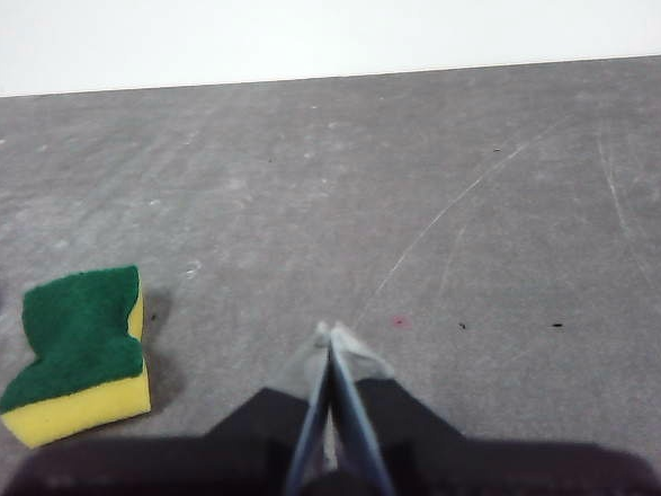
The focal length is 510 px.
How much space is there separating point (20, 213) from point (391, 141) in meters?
0.37

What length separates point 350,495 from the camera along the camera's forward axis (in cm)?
8.2

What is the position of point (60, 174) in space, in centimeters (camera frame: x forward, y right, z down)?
(54.3, -28.8, -7.9)

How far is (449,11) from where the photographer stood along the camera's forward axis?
69.3 centimetres

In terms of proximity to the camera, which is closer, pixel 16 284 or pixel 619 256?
pixel 619 256

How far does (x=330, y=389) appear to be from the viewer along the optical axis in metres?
0.12

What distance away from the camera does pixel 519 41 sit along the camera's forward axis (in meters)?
0.70

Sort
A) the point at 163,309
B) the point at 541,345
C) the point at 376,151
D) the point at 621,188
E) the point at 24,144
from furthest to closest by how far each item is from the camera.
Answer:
the point at 24,144, the point at 376,151, the point at 621,188, the point at 163,309, the point at 541,345

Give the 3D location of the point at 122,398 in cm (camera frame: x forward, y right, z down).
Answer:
(25.4, -10.3, 7.5)

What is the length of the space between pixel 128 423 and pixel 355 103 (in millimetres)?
492

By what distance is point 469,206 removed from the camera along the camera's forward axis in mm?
413

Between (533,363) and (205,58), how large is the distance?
0.67 metres

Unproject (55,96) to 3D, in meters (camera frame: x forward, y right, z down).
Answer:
(0.807, -0.436, -0.241)

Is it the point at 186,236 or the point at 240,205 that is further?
the point at 240,205

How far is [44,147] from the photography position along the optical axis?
614 millimetres

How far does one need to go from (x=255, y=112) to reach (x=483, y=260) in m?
0.41

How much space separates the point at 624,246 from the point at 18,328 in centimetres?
41.2

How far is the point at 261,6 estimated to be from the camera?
2.347 ft

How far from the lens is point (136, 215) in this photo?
45.1 cm

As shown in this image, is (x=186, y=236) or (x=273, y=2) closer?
(x=186, y=236)

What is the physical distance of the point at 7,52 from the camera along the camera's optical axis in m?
0.79

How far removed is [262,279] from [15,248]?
0.22 m

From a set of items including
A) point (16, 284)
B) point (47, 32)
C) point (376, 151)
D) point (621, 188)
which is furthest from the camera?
point (47, 32)
